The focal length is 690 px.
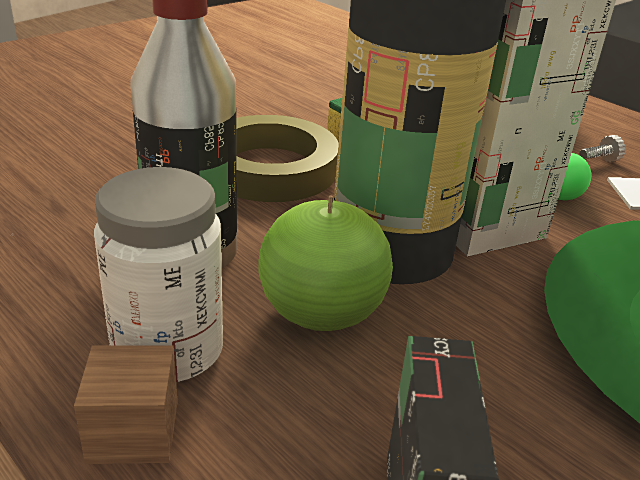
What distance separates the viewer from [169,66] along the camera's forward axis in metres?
0.383

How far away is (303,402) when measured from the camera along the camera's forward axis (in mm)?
366

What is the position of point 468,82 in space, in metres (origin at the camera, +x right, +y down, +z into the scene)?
(0.083, -0.088, 0.389)

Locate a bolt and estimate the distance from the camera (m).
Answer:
[606, 150], 0.621 m

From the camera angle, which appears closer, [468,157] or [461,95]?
[461,95]

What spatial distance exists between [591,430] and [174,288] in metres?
0.227

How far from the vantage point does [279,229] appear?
38.9 cm

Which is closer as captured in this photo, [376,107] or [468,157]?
[376,107]

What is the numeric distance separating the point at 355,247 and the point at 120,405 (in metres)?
0.145

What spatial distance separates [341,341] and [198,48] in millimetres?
186

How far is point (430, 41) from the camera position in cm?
36.9

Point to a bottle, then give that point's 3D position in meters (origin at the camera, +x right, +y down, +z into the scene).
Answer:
(188,107), at (-0.074, -0.074, 0.389)

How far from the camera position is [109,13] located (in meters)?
3.910

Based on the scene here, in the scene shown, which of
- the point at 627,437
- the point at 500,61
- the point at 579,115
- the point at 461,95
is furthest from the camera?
the point at 579,115

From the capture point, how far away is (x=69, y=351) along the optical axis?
387 mm

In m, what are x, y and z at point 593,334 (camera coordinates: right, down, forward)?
(0.162, 0.056, 0.410)

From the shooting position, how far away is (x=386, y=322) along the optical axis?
425 mm

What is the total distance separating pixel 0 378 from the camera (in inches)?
14.46

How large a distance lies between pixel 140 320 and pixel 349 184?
6.44 inches
